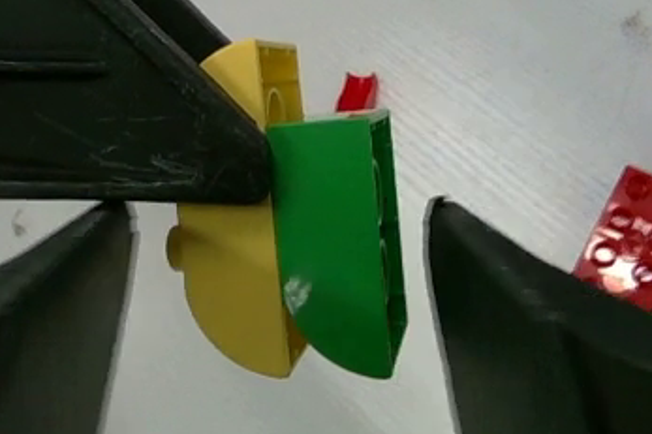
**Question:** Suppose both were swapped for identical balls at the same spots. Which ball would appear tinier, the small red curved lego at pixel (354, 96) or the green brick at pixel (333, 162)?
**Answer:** the small red curved lego

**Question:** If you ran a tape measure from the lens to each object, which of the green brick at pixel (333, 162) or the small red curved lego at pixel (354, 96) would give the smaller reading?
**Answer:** the green brick

